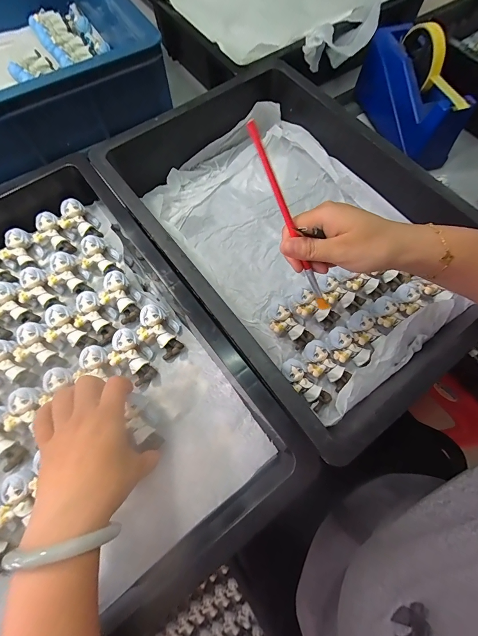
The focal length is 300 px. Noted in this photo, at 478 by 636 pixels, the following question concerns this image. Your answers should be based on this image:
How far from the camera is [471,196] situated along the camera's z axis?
1.484 feet

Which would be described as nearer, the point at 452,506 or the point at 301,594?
the point at 452,506

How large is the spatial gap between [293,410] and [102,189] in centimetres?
32.3

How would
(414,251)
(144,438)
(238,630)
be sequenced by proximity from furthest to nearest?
(238,630) > (144,438) > (414,251)

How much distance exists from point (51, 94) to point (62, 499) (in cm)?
47.6

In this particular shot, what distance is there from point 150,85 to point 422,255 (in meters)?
0.450

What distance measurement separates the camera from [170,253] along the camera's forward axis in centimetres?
32.3

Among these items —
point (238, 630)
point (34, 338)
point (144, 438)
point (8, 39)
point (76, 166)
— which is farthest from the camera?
point (238, 630)

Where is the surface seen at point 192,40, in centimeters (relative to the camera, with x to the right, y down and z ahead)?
(-7.7, -46.2, 50.6)

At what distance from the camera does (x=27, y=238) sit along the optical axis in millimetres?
381

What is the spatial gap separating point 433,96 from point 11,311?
0.615 meters

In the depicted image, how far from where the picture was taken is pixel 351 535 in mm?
374

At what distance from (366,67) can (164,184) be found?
399 mm

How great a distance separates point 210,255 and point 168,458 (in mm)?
255

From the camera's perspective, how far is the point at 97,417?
24.6 cm

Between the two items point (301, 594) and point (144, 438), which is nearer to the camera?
point (144, 438)

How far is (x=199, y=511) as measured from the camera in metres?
0.268

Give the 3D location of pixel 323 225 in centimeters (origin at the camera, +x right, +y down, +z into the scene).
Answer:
(7.0, -7.6, 24.8)

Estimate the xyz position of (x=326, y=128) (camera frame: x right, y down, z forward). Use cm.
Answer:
(12.3, -26.7, 42.6)

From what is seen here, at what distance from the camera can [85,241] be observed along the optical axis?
370 millimetres

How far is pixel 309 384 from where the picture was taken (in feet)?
1.095

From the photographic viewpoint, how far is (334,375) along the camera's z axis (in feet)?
1.118
